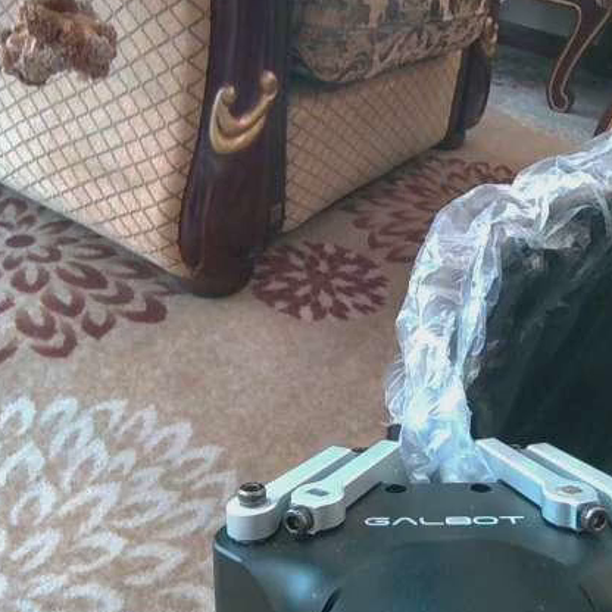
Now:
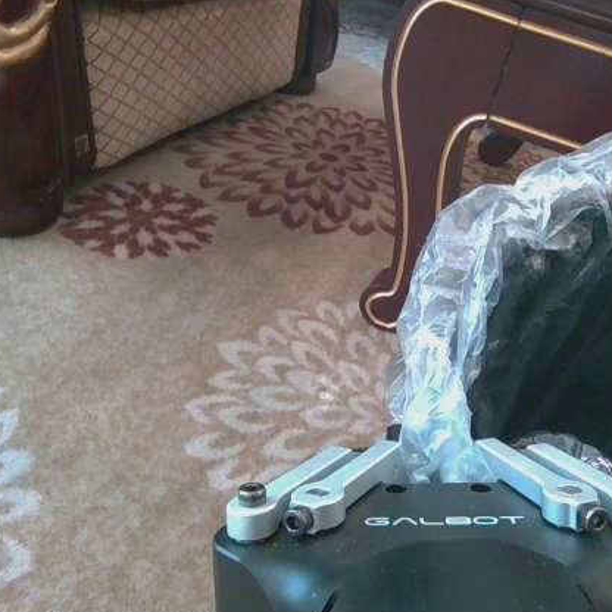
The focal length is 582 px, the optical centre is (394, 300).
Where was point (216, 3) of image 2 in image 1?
[391, 75]
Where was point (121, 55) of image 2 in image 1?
[313, 131]
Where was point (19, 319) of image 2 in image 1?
[228, 380]
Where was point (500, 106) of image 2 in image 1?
out of view
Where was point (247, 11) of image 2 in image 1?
[416, 79]
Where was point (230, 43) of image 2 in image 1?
[398, 110]
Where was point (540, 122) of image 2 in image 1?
out of view
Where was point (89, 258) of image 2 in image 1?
[279, 319]
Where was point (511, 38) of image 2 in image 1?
out of view
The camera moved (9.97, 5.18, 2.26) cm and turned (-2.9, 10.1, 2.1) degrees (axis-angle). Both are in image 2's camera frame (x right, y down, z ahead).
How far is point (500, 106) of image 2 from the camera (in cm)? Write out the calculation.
Match in image 1: out of view, so can't triangulate
Depth ≈ 58.7 cm
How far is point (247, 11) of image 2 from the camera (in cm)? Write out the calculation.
Match in image 1: (416, 79)
Lens distortion: small
With the camera's turn undone = (416, 79) rotated by (2.9, -10.1, -2.1) degrees = (303, 43)
Disparity in x = 303 − 247 = 56 px
Pixels from centre = 303 − 394 = -91 px
Depth = (focal length × move right − pixels from centre × move ahead) ÷ disparity = (582 × 9.97 − (-91) × 2.26) ÷ 56 = (5802.54 − (-205.66)) ÷ 56 = 6008.2 ÷ 56 = 107.3 cm
